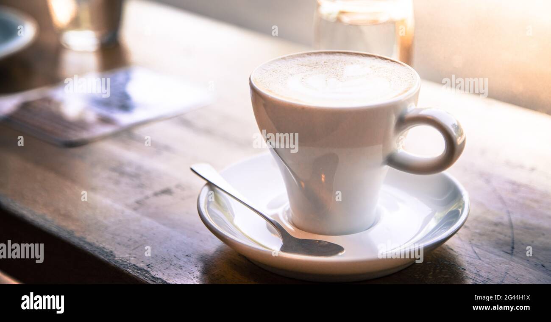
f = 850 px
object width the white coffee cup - 0.096 meters
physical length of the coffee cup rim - 0.090 meters
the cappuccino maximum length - 0.092 meters
